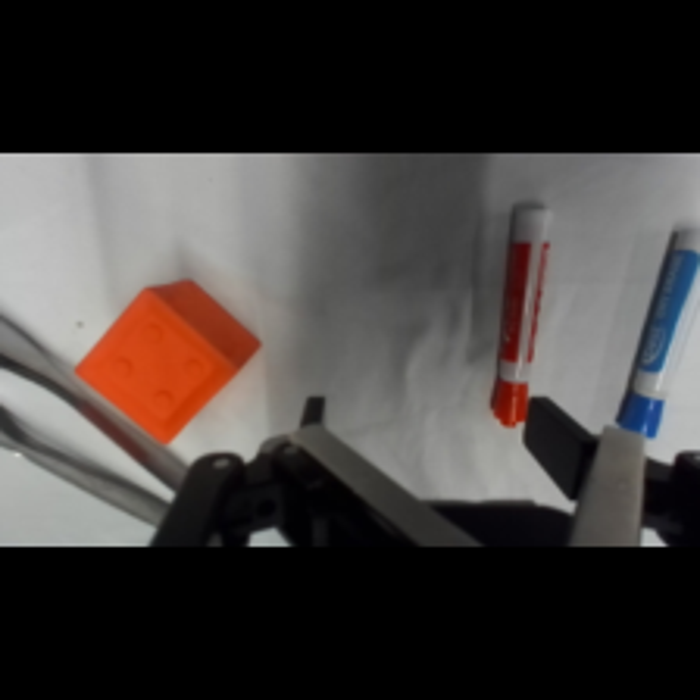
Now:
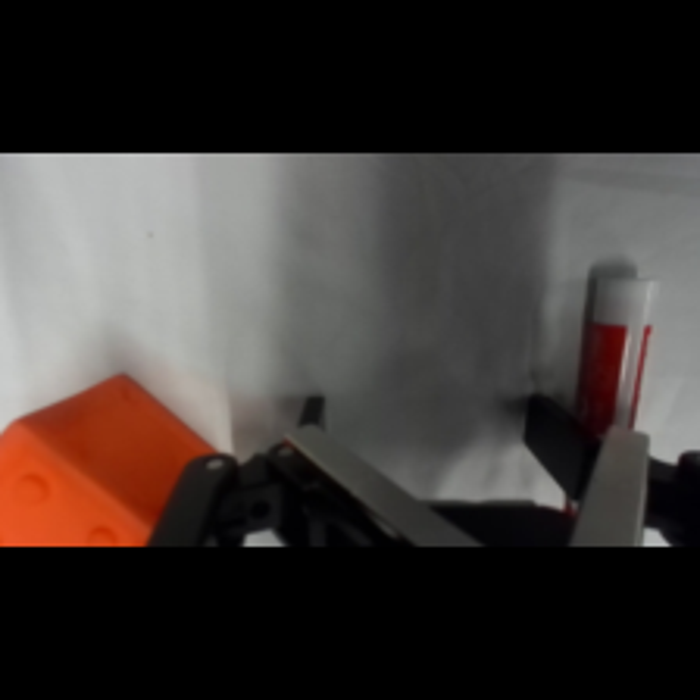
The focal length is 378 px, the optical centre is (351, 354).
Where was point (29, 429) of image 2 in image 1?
[154, 293]
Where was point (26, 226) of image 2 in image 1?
[122, 173]
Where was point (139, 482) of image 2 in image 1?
[213, 336]
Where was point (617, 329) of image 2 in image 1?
[525, 245]
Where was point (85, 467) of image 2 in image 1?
[184, 320]
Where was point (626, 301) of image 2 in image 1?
[533, 226]
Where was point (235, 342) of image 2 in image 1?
[267, 257]
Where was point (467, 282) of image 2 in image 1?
[427, 214]
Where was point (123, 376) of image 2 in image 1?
[189, 281]
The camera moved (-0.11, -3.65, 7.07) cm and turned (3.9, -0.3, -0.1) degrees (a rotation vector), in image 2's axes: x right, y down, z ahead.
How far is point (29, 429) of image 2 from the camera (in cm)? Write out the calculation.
Same point in image 1: (154, 293)
Lens distortion: small
With the camera's turn undone = (154, 293) rotated by (-3.9, 0.3, 0.1) degrees = (158, 319)
Disparity in x = 158 - 29 = 129 px
Pixels from centre = 158 - 351 = -193 px
Depth = (focal length · move right - pixels from centre · move ahead) / disparity = (378 · (-0.11) - (-193) · 7.07) / 129 = (-41.58 - (-1364.51)) / 129 = 1322.93 / 129 = 10.3 cm
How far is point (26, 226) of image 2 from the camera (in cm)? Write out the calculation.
Same point in image 1: (122, 173)
Lens distortion: small
With the camera's turn undone = (122, 173) rotated by (-3.9, 0.3, 0.1) degrees = (132, 204)
Disparity in x = 132 - 26 = 106 px
Pixels from centre = 132 - 351 = -219 px
Depth = (focal length · move right - pixels from centre · move ahead) / disparity = (378 · (-0.11) - (-219) · 7.07) / 106 = (-41.58 - (-1548.33)) / 106 = 1506.75 / 106 = 14.2 cm
